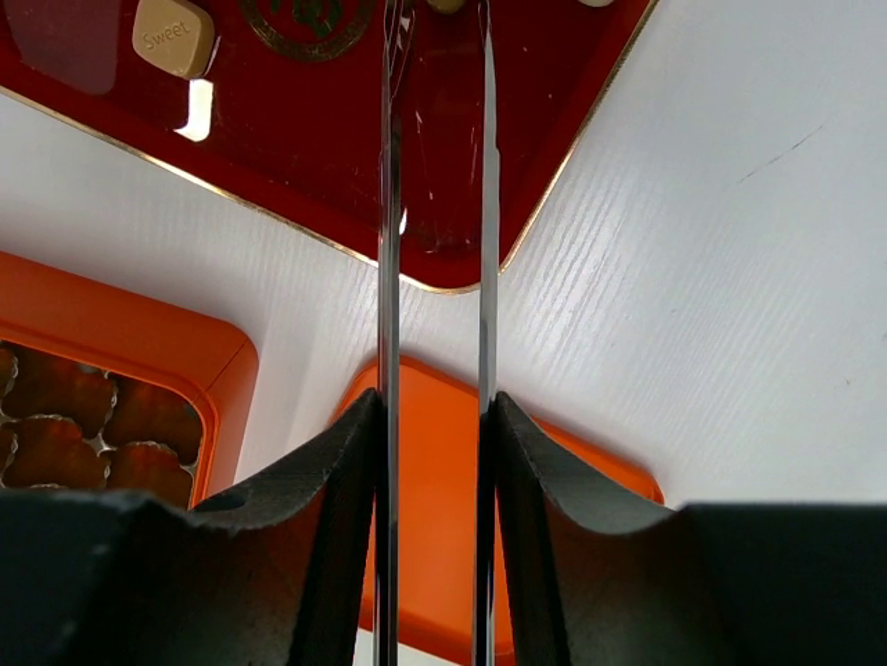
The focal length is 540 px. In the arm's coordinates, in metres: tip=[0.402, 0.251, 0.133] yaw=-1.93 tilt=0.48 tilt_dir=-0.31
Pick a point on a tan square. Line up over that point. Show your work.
Tan square: at (173, 33)
Spot straight below the gripper: (445, 290)
Offset right in the picture: about -0.102 m
Offset up in the picture: about 0.099 m
Picture right, in the arm's axes = (cos(yaw), sin(yaw)) = (cos(-1.93), sin(-1.93)) = (-0.352, -0.936)
Picture up, in the arm's axes = (-sin(yaw), cos(yaw)) = (0.936, -0.352)
Move = offset right * picture right + offset up * picture up = -0.102 * (-0.352, -0.936) + 0.099 * (0.936, -0.352) = (0.129, 0.061) m
New position = tip + move = (0.402, 0.251) + (0.129, 0.061) = (0.531, 0.312) m
Length of the move = sqrt(0.129^2 + 0.061^2) = 0.143 m
Already lined up (within 0.02 m)? 0.143 >= 0.02, so no
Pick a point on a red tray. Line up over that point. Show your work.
Red tray: at (291, 144)
Spot straight below the gripper: (445, 290)
Offset right in the picture: about -0.066 m
Offset up in the picture: about 0.059 m
Picture right, in the arm's axes = (cos(yaw), sin(yaw)) = (cos(-1.93), sin(-1.93)) = (-0.352, -0.936)
Picture up, in the arm's axes = (-sin(yaw), cos(yaw)) = (0.936, -0.352)
Move = offset right * picture right + offset up * picture up = -0.066 * (-0.352, -0.936) + 0.059 * (0.936, -0.352) = (0.078, 0.041) m
New position = tip + move = (0.402, 0.251) + (0.078, 0.041) = (0.480, 0.292) m
Length of the move = sqrt(0.078^2 + 0.041^2) = 0.088 m
Already lined up (within 0.02 m)? 0.088 >= 0.02, so no
